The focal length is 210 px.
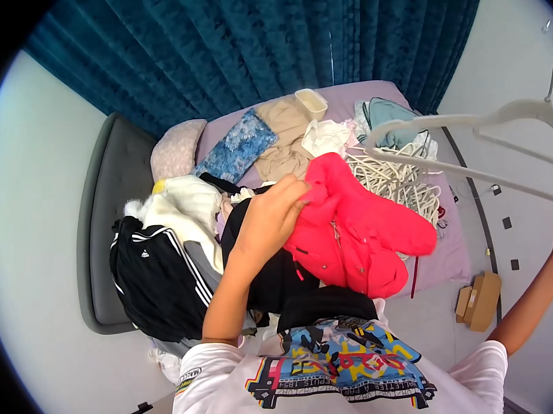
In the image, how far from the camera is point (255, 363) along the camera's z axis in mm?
246

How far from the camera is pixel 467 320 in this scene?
0.95 metres

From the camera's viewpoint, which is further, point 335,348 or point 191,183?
point 191,183

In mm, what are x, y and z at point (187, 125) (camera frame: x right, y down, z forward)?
(-741, -667, 1540)

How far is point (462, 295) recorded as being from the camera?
3.577ft

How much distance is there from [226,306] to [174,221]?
67.8 cm

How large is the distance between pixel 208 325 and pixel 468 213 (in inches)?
79.60

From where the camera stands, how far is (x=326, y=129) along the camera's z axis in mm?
1310

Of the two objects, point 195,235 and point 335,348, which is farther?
point 195,235

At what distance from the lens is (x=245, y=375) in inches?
8.75

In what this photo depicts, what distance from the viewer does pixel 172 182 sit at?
1.22 m

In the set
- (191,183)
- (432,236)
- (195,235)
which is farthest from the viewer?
(191,183)

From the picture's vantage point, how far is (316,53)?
3.733 feet

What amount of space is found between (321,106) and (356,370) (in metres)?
1.42

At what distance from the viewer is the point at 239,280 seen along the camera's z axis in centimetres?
29.9

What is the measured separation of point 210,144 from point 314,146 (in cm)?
84.2

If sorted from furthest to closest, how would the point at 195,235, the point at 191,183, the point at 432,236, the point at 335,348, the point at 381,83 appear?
the point at 381,83
the point at 191,183
the point at 195,235
the point at 432,236
the point at 335,348

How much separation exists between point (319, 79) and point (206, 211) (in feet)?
4.12

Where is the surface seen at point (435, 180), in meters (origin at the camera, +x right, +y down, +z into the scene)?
(1.014, -0.180, 1.079)

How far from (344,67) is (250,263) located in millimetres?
1575

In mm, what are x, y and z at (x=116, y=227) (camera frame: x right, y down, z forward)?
(-869, 99, 898)

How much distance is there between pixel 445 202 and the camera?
1.03 metres
